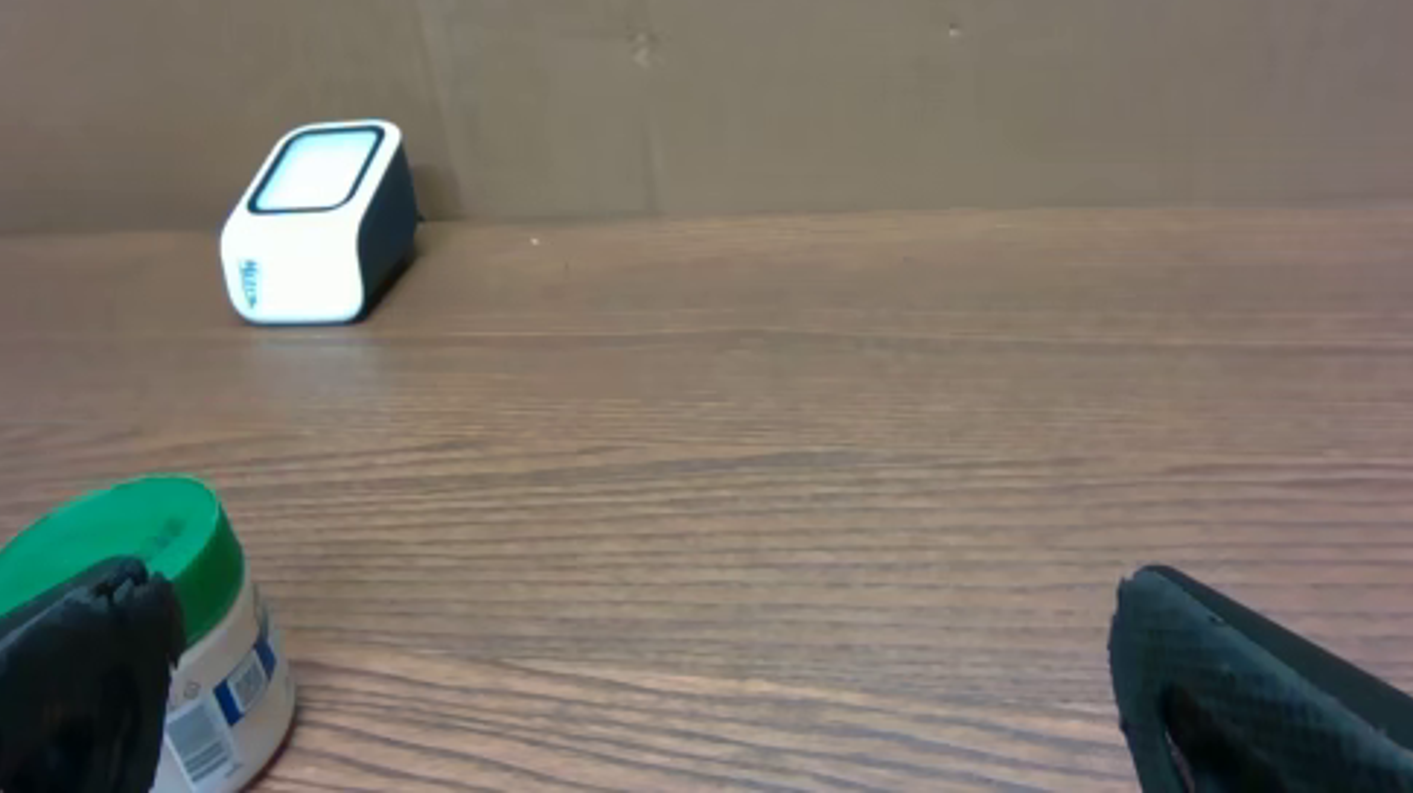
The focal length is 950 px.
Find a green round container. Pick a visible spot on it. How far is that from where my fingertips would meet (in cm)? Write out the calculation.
Where the fingertips would meet: pixel (659, 611), depth ≈ 9.5 cm
Green round container: pixel (150, 517), depth ≈ 27.7 cm
Ahead = object depth − fingertip depth = 27.7 − 9.5 = 18.2 cm
Right of the fingertips ≈ -15.1 cm
Down from the fingertips ≈ 4.0 cm
Total distance = √(ahead² + right² + down²) = √(18.2² + (-15.1)² + 4.0²) = 24.0 cm
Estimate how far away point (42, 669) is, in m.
0.07
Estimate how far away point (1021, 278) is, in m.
0.52
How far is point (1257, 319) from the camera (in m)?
0.46
